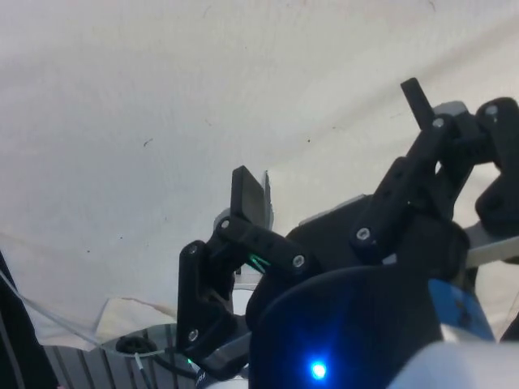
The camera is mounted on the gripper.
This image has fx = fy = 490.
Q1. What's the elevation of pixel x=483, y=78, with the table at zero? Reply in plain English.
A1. Its height is 0 millimetres.

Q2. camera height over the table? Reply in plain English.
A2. The camera is at 511 millimetres.

